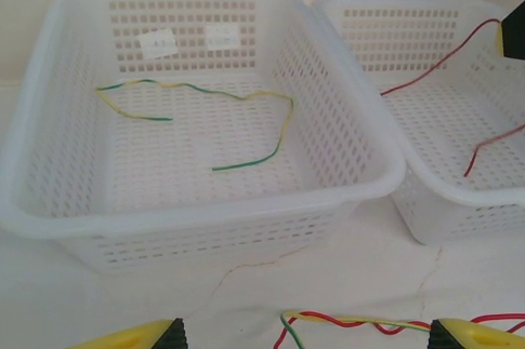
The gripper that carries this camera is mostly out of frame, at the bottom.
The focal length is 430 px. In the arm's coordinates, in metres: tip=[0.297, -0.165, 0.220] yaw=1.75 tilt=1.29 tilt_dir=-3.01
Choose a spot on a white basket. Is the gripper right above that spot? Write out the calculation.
White basket: at (129, 192)
Spot straight below the gripper: below the image
Gap right in the image ≈ -0.132 m
Gap up in the image ≈ 0.232 m
Image right, in the arm's axes = (cos(yaw), sin(yaw)) = (cos(1.75), sin(1.75)) = (-0.178, 0.984)
Image up, in the arm's axes = (-sin(yaw), cos(yaw)) = (-0.984, -0.178)
Move = gap right × image right + gap up × image up = -0.132 × (-0.178, 0.984) + 0.232 × (-0.984, -0.178) = (-0.205, -0.171) m
New position = tip + move = (0.297, -0.165) + (-0.205, -0.171) = (0.092, -0.336) m
Distance to move = √((-0.205)² + (-0.171)²) = 0.267 m
Lined up (within 0.02 m)? 0.267 ≥ 0.02, so no
